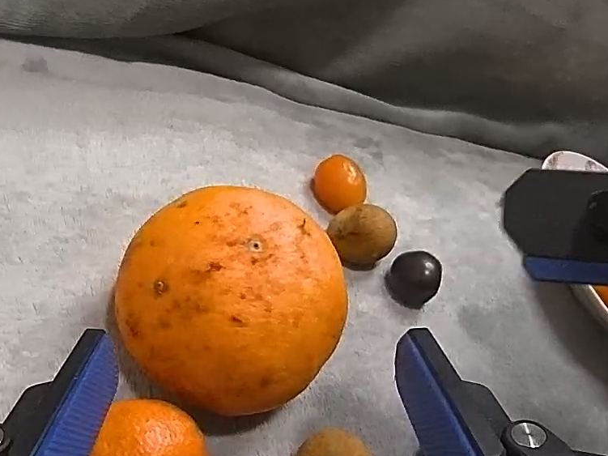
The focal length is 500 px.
The physical width of the big orange at column 228, row 291 comes out to 6.8cm.
The range from the camera to the dark fruit at column 413, row 280 is 20.4cm.
From the look of it, the big orange at column 228, row 291 is 13.1cm from the camera.
